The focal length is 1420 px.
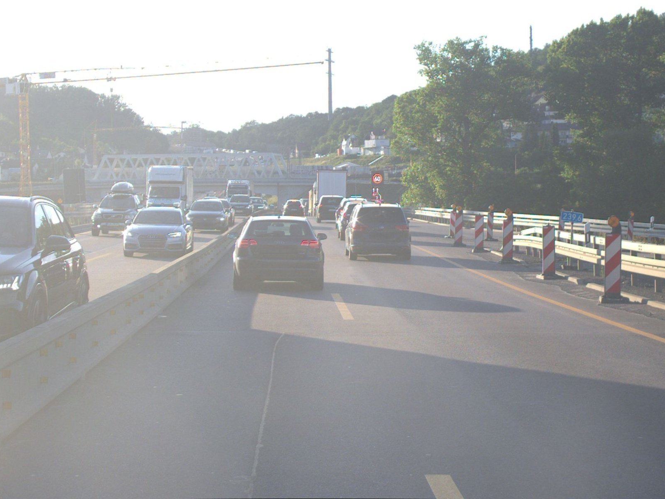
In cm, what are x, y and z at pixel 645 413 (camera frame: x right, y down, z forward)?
(246, 128, 1125)

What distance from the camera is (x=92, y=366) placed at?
1290cm

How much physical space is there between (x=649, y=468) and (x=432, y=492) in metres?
1.61

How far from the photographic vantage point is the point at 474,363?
14.8 metres

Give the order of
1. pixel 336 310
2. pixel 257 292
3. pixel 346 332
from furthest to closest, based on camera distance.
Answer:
pixel 257 292, pixel 336 310, pixel 346 332

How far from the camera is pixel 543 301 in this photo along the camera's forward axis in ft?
81.1

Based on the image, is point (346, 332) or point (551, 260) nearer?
point (346, 332)

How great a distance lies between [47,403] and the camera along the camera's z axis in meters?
10.7

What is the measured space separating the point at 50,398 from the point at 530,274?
24085mm

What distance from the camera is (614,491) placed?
317 inches

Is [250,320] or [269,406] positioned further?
[250,320]

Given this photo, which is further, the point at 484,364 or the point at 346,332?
the point at 346,332

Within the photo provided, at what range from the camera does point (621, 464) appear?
894 cm

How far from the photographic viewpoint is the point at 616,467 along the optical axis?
886 centimetres

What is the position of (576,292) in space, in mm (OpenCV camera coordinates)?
(4703, 824, 27510)

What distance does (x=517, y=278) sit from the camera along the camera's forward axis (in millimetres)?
31823

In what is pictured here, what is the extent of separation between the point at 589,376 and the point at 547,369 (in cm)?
63

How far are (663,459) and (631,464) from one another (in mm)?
286

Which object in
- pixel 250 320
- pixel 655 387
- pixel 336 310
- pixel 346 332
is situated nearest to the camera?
pixel 655 387

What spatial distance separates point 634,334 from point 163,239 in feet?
82.1

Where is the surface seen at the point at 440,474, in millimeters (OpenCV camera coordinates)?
(637, 1323, 8443)

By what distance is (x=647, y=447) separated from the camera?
9.63 metres

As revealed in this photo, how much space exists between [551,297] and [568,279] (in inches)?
230
